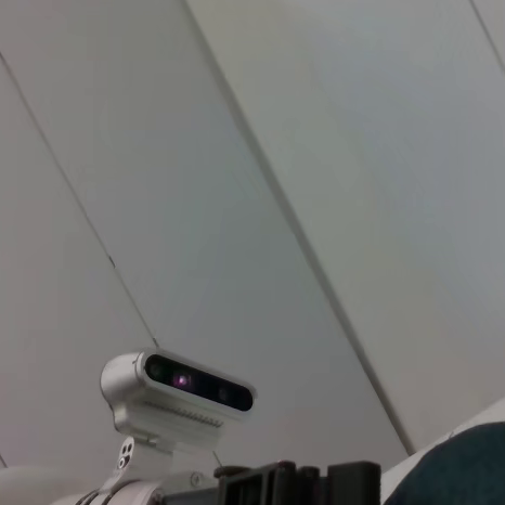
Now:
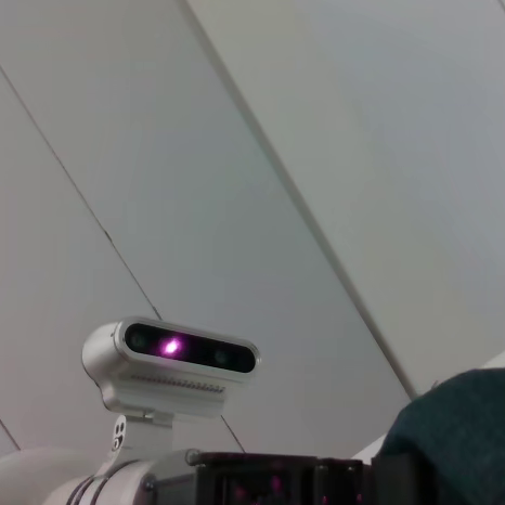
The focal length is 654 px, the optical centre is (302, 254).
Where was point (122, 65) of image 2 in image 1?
[139, 93]
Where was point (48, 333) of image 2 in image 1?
[43, 349]
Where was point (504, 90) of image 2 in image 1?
[504, 150]
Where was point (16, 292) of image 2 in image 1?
[15, 306]
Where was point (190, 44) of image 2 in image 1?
[206, 78]
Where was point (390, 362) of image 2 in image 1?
[380, 403]
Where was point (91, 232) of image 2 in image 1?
[94, 253]
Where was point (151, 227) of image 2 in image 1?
[153, 251]
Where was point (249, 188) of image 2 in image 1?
[253, 220]
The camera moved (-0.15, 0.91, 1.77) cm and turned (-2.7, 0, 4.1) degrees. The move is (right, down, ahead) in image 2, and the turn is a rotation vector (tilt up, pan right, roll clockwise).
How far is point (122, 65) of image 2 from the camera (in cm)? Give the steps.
Match in image 1: (139, 93)
Lens distortion: small
Without the rotation = (139, 93) rotated by (2.7, 0, -4.1) degrees = (125, 72)
Disparity in y = 72 - 65 = 7 px, too small to triangulate
Depth ≈ 131.6 cm
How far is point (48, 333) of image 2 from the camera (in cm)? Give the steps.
Match in image 1: (43, 349)
Lens distortion: small
Without the rotation = (43, 349) rotated by (2.7, 0, -4.1) degrees = (51, 336)
Disparity in x = 51 - 48 = 3 px, too small to triangulate
Depth ≈ 131.9 cm
